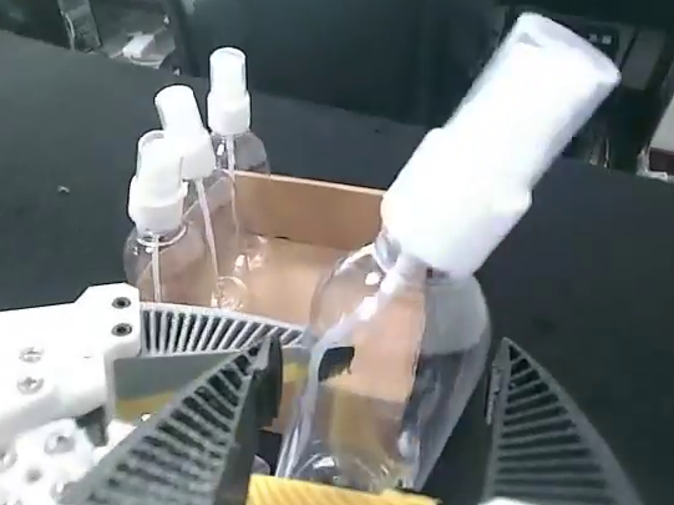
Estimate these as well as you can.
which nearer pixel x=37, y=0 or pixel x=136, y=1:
pixel x=37, y=0
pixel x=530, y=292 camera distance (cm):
35.3
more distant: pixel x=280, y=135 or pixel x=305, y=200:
pixel x=280, y=135
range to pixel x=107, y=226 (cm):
39.1
